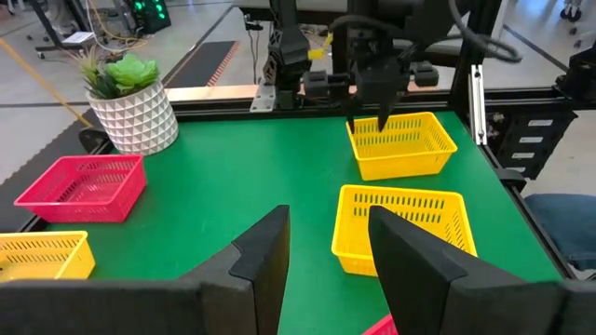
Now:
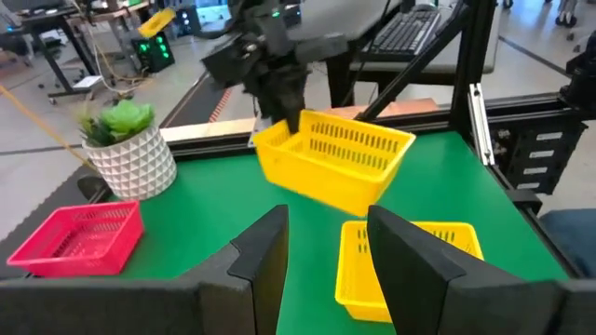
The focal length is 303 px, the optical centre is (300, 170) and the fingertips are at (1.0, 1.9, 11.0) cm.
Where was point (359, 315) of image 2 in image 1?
[351, 269]
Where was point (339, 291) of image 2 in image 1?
[335, 244]
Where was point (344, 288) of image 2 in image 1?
[339, 241]
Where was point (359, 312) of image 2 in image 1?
[351, 265]
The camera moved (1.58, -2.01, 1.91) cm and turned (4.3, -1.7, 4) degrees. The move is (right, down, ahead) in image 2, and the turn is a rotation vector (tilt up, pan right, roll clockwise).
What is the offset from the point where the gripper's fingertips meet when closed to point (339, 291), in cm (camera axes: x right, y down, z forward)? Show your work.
In image 1: (335, 244)
Lens distortion: small
Without the rotation = (335, 244) rotated by (-4.3, 1.7, -4) degrees = (351, 266)
Disparity in y = 266 - 291 = -25 px
Pixels from centre = 266 - 170 = 96 px
Depth = (focal length * move down - pixels from centre * move ahead) / disparity = (303 * (-2.01) - 96 * 1.91) / (-25) = (-609.03 - 183.36) / (-25) = -792.39 / (-25) = 31.7 cm
Right of the camera = (x - centre x) * depth / focal length = (339 - 300) * 31.7 / 303 = 4.1 cm
Down from the camera = (y - centre y) * depth / focal length = (291 - 170) * 31.7 / 303 = 12.7 cm
From the fingertips = (right, down, depth) - fingertips = (4.1, 12.7, 31.7) - (1.0, 1.9, 11.0) = (3.1, 10.8, 20.7) cm
If I closed now, would that point be between the fingertips? no
